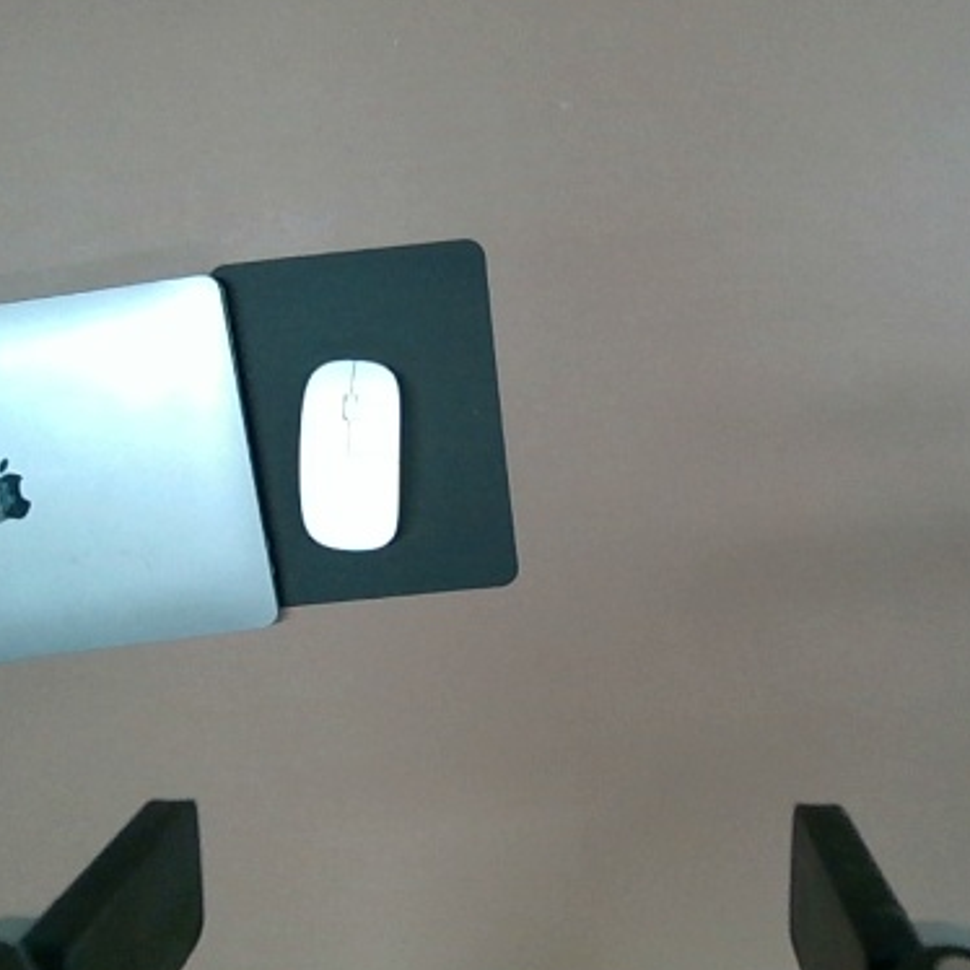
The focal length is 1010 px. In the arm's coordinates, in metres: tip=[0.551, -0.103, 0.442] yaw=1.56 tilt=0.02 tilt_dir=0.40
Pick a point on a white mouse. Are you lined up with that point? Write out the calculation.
White mouse: pixel (351, 400)
Where the gripper would land: (537, 503)
Offset right in the picture ≈ -0.105 m
Offset up in the picture ≈ 0.065 m
Picture right, in the arm's axes = (cos(yaw), sin(yaw)) = (cos(1.56), sin(1.56)) = (0.011, 1.000)
Picture up, in the arm's axes = (-sin(yaw), cos(yaw)) = (-1.000, 0.011)
Move = offset right * picture right + offset up * picture up = -0.105 * (0.011, 1.000) + 0.065 * (-1.000, 0.011) = (-0.066, -0.104) m
Target = tip + move = (0.551, -0.103) + (-0.066, -0.104) = (0.485, -0.207) m
Length of the move = sqrt((-0.066)^2 + (-0.104)^2) = 0.123 m
Lined up (within 0.02 m)? 0.123 >= 0.02, so no
